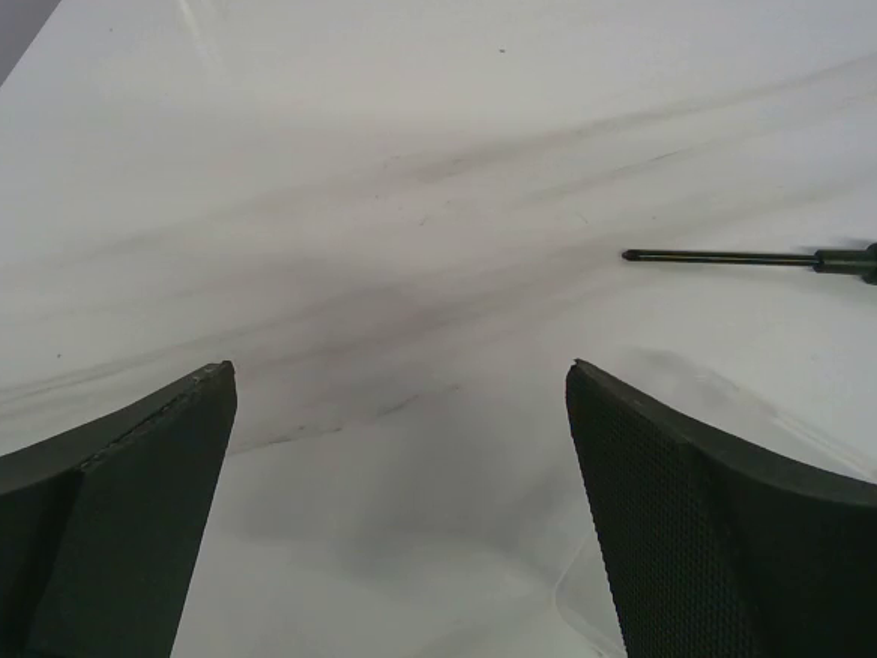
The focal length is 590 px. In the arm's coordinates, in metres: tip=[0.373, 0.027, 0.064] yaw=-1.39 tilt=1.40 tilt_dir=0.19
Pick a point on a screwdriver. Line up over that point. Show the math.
Screwdriver: pixel (861, 263)
Going straight down, the gripper lands at: (386, 439)
Gap right in the image ≈ 0.172 m
Gap up in the image ≈ 0.058 m
Image right, in the arm's axes = (cos(yaw), sin(yaw)) = (cos(-1.39), sin(-1.39)) = (0.180, -0.984)
Image up, in the arm's axes = (-sin(yaw), cos(yaw)) = (0.984, 0.180)
Move = gap right × image right + gap up × image up = 0.172 × (0.180, -0.984) + 0.058 × (0.984, 0.180) = (0.088, -0.159) m
Target = tip + move = (0.373, 0.027) + (0.088, -0.159) = (0.461, -0.132) m
Length of the move = √(0.088² + (-0.159)²) = 0.182 m
Lined up to begin with (within 0.02 m)? 0.182 ≥ 0.02, so no
